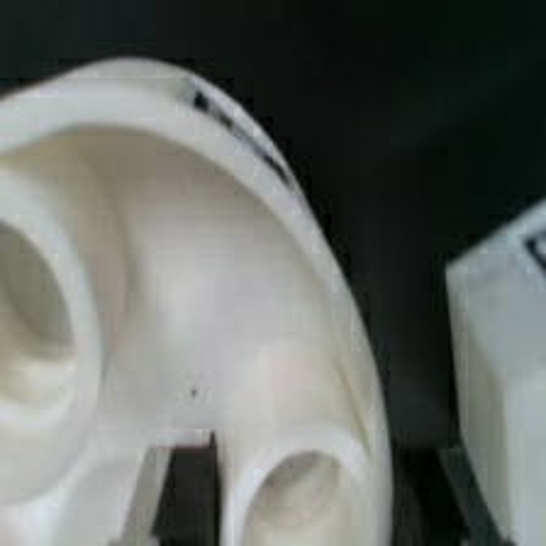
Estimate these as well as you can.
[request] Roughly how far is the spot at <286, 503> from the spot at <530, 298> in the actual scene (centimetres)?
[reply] 6.4 centimetres
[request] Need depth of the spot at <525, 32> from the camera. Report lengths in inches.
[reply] 3.9 inches
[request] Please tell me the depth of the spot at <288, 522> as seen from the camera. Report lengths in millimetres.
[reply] 82 millimetres
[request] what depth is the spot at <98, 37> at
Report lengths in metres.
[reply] 0.081 metres
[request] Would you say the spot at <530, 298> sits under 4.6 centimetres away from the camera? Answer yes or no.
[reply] no
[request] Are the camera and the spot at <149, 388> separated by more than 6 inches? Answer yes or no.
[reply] no
